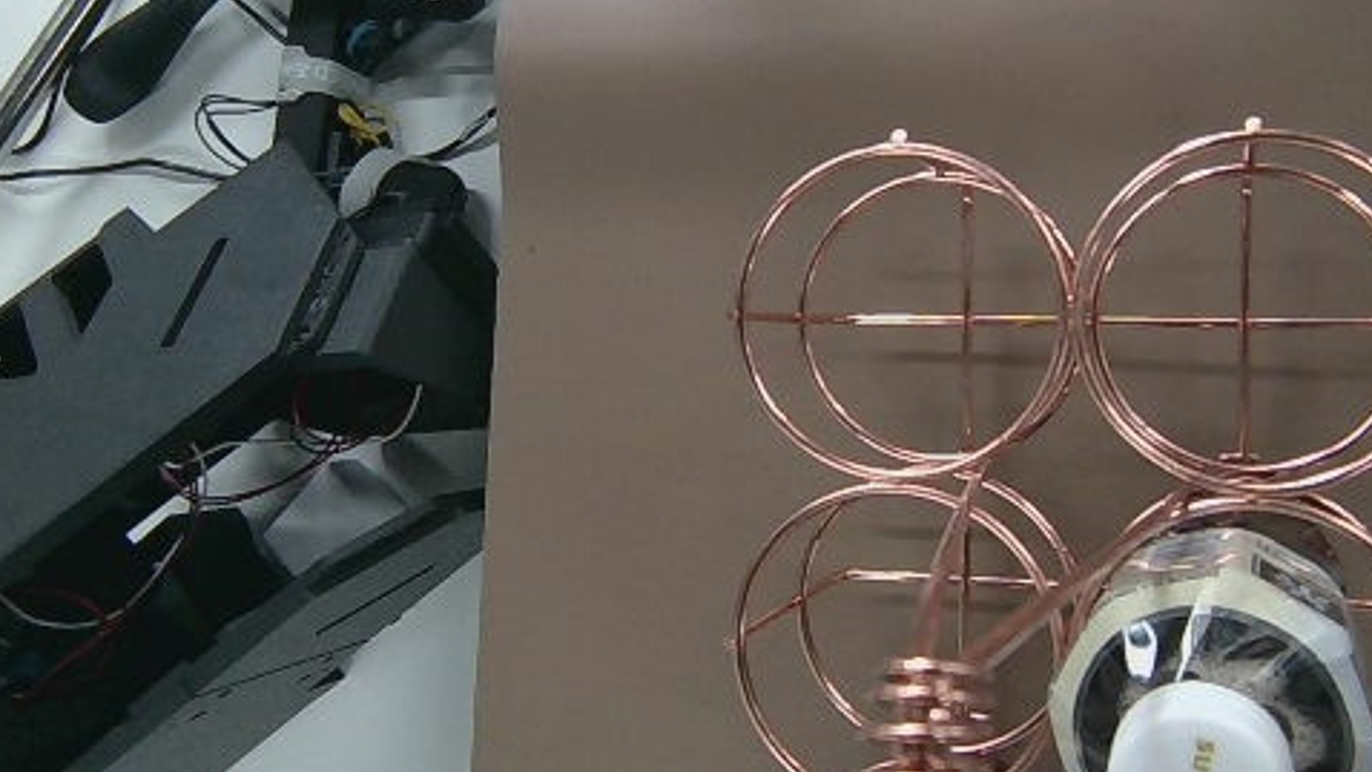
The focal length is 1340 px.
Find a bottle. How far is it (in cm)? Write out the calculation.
Pixel: (1215, 741)
Opposite edges: (1057, 747), (1358, 672)
Span in pixels = √((1358 - 1057)² + (747 - 672)²) = 310 px
Physical span ≈ 6.5 cm
Distance = focal length × physical span / span in pixels = 1340 × 6.5 / 310 = 28.1 cm
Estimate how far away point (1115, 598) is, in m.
0.30
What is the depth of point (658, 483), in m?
0.49
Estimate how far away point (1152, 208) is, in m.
0.45
